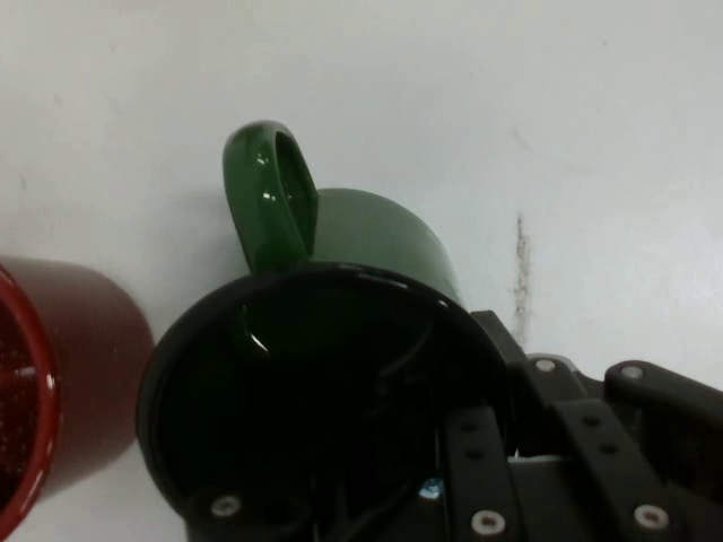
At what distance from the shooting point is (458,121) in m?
0.27

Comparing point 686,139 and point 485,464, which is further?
point 686,139

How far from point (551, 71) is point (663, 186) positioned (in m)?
0.06

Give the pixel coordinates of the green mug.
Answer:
(339, 339)

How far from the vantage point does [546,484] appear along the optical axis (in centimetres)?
11.0

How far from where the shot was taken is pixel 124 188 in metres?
0.28

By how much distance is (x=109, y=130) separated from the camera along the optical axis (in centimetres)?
27.7

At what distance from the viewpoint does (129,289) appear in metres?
0.27

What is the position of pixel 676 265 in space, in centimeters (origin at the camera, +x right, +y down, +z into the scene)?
(11.8, -0.2, 25.9)

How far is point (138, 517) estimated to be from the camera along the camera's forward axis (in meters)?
0.27

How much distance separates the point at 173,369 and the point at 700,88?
222 millimetres

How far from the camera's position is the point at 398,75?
0.27 meters

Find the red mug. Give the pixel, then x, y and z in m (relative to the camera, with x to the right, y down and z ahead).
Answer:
(57, 384), at (-0.082, 0.031, 0.185)

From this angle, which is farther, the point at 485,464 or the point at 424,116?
the point at 424,116

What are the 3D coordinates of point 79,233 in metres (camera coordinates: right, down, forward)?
(-0.113, -0.015, 0.275)

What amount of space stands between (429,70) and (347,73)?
32 mm

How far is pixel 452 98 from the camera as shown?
267 mm

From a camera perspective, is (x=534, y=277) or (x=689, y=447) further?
(x=534, y=277)

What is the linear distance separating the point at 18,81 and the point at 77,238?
0.229ft
